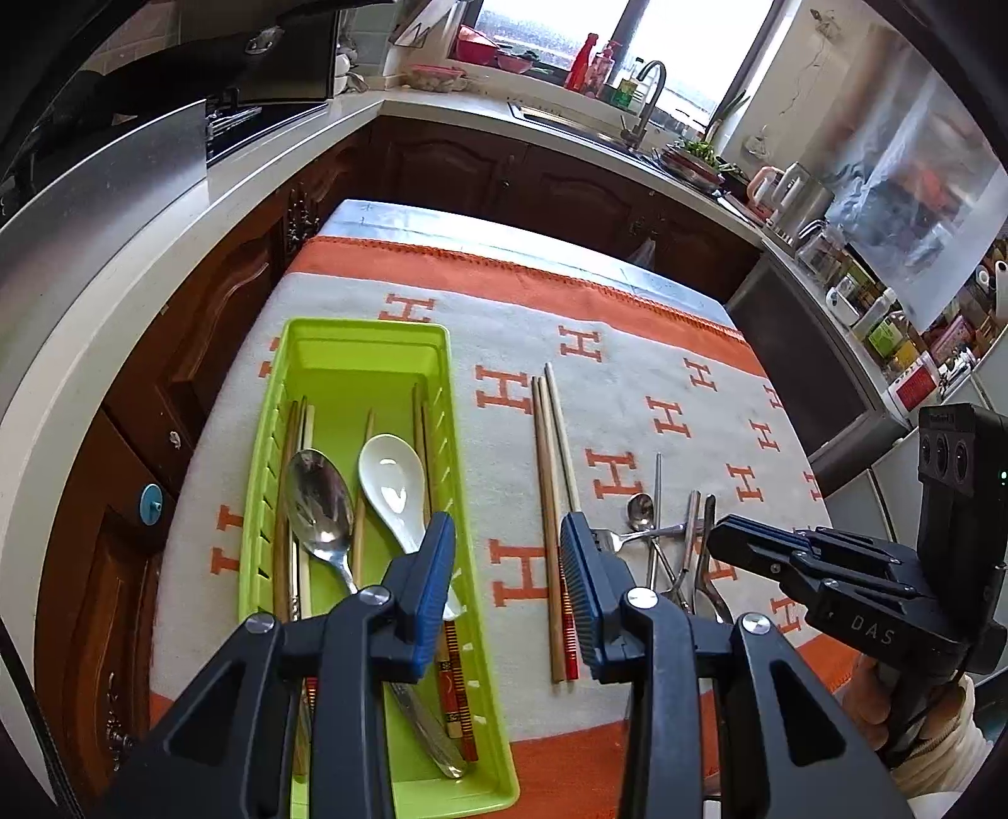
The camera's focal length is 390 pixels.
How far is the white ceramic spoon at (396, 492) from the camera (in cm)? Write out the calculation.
Real size ≈ 3.6 cm
Edges: (370, 504), (424, 481)
Size in the image = sqrt((424 - 370)^2 + (504 - 481)^2) = 59 px
Distance from the camera = focal length * real size / size in the image = 390 * 3.6 / 59 = 23.8 cm
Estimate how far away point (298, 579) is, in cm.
18.3
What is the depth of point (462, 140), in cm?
68.7
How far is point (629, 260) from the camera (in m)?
0.95
